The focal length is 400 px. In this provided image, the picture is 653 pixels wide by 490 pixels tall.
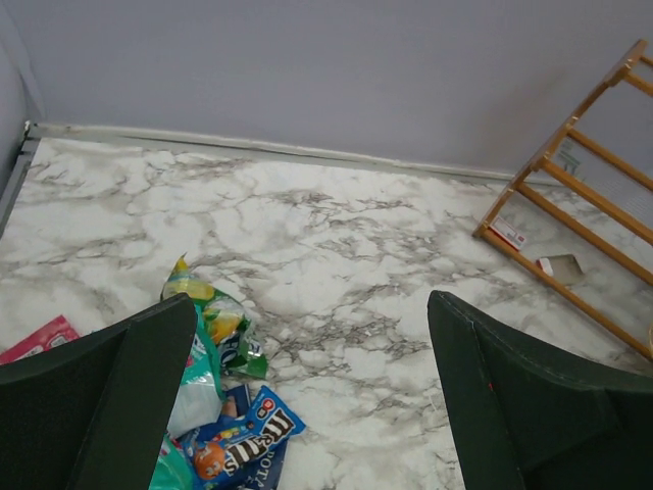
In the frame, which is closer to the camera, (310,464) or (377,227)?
(310,464)

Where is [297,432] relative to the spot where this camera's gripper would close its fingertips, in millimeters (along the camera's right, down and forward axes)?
(-28, 174, 272)

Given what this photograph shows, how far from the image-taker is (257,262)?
0.553m

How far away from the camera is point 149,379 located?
111 mm

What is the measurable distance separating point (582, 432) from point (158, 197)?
1.944 ft

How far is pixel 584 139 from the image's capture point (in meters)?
0.643

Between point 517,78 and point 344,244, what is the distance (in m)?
0.380

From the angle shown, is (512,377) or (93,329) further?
(93,329)

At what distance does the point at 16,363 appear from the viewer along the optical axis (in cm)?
8.3

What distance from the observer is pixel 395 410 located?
1.608 feet

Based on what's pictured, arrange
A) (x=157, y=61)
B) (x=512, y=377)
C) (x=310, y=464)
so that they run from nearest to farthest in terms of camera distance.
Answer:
(x=512, y=377) → (x=310, y=464) → (x=157, y=61)

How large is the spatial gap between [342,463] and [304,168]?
44.3cm

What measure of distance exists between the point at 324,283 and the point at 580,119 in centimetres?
49.8

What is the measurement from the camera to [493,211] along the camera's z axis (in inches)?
26.53

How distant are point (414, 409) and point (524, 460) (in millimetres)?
451

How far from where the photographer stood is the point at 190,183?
1.961 ft

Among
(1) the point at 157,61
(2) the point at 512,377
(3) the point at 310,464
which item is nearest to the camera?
(2) the point at 512,377

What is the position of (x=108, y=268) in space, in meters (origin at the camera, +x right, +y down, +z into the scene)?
(-0.276, 0.023, 0.495)

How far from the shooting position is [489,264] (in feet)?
2.157

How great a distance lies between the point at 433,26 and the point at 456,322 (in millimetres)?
544

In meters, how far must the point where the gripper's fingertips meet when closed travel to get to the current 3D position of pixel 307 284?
0.407

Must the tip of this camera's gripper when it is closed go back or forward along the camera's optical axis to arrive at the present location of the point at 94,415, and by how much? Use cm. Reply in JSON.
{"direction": "back", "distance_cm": 6.5}

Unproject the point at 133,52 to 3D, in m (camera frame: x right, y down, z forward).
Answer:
(-0.264, -0.265, 0.530)

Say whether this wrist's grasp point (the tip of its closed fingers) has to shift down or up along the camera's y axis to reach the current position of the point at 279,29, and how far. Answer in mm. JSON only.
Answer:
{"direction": "up", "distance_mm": 310}

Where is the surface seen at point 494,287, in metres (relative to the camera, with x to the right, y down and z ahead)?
(0.261, 0.059, 0.634)

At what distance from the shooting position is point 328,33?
534mm
